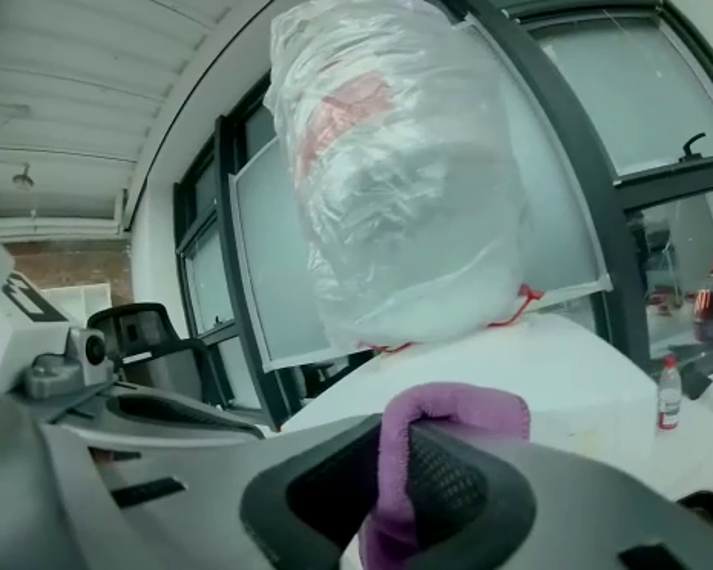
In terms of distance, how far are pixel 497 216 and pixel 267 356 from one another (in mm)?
1395

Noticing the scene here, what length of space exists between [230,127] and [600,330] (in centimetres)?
244.6

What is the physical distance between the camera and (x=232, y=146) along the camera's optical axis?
1.502 metres

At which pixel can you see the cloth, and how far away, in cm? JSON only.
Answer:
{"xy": [448, 408], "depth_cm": 8.4}

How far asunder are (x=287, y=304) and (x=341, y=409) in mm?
1072

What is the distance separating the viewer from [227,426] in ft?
0.369

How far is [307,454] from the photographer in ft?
0.220

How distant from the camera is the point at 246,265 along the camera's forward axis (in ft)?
4.509

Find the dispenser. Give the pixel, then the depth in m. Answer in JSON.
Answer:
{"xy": [522, 359], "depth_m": 0.144}

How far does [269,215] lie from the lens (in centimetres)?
125.8

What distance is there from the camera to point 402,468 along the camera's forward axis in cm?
8.7

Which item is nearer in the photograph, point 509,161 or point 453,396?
point 453,396

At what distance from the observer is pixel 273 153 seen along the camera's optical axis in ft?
4.077

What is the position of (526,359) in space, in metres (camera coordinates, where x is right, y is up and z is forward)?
(0.128, -0.056, 0.141)

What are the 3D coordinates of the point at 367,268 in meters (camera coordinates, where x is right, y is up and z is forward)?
(0.008, 0.012, 0.179)

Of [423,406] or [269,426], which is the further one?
[269,426]

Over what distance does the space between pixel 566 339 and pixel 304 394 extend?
1.439 meters

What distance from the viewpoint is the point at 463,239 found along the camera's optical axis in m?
0.155

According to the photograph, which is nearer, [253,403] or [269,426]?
[269,426]
